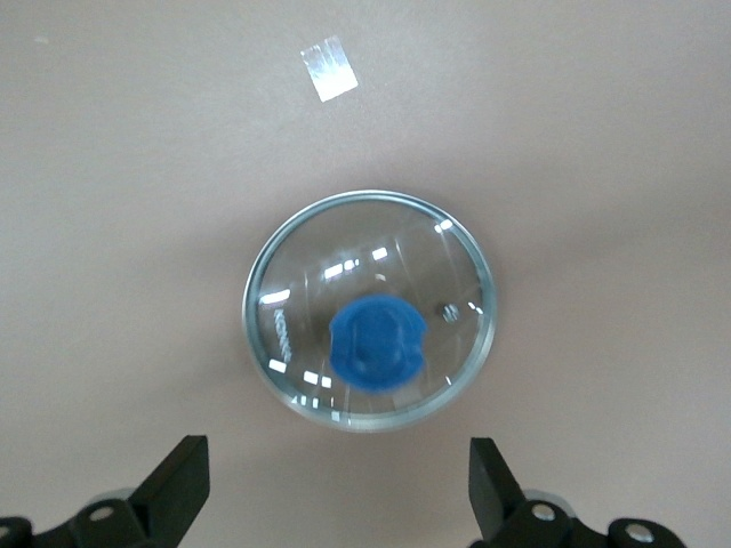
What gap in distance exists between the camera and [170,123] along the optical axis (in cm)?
26.2

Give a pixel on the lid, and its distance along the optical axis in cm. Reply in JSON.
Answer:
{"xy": [370, 311], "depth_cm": 24.7}

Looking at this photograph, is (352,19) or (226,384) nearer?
(352,19)

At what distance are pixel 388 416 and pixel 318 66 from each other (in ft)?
0.781

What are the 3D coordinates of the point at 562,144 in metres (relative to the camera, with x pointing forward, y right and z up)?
(0.280, 0.123, 0.086)

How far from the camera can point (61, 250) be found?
278 mm

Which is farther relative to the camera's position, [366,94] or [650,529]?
[366,94]

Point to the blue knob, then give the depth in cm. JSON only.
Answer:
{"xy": [377, 344], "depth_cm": 25.2}

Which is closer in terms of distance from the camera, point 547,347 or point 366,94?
point 366,94

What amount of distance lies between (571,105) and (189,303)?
275 mm

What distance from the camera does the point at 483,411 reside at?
0.329m

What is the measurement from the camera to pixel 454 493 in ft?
1.139

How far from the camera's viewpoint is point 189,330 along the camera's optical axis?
297 mm

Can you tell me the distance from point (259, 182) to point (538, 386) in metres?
0.244

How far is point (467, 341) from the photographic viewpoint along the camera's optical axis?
1.016ft

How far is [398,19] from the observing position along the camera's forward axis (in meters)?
0.254

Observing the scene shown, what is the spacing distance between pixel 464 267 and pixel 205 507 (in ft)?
0.872

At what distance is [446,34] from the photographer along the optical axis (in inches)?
10.16

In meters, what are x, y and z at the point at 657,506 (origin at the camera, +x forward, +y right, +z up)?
(0.363, 0.238, -0.188)
